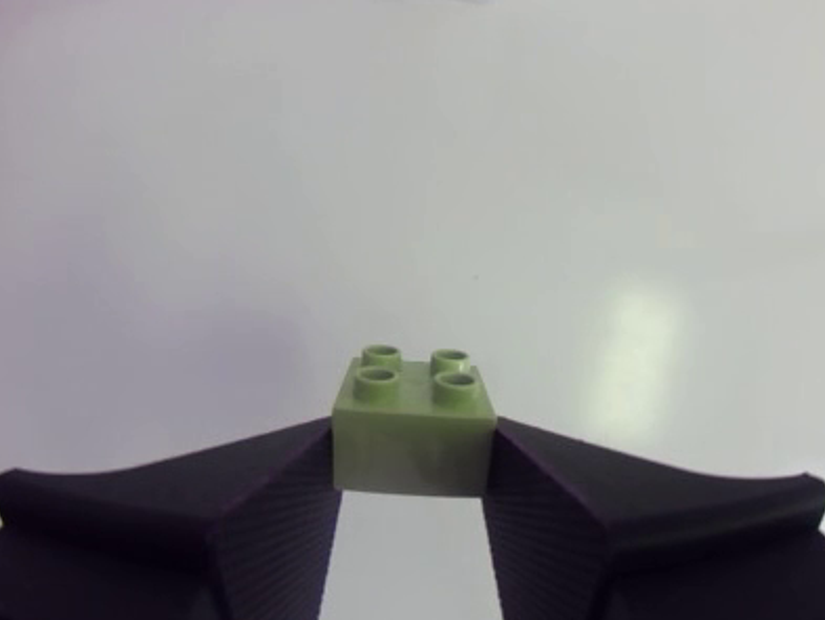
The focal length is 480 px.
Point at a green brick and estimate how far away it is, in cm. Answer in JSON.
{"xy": [416, 419], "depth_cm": 9.0}
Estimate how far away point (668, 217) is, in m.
0.214
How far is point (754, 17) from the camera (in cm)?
22.5
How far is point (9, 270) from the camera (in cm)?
19.9
